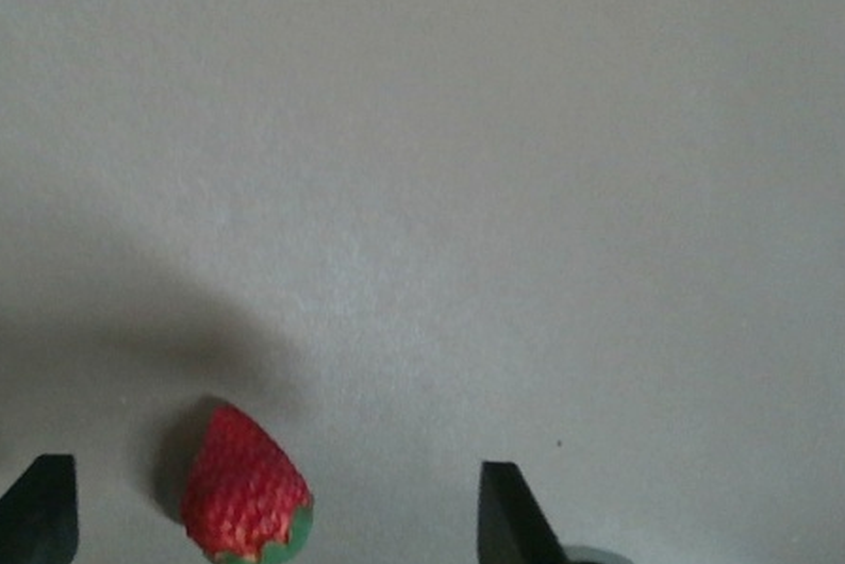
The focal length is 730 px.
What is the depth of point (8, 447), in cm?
16.8
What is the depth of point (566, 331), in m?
0.23
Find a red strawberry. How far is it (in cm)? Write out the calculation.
Pixel: (246, 497)
Opposite edges: (190, 471), (312, 520)
Size in the image = √((312 - 190)² + (520 - 471)²) = 131 px
True size ≈ 3.2 cm
Depth = focal length · true size / size in the image = 730 · 3.2 / 131 = 17.8 cm
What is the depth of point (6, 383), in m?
0.17
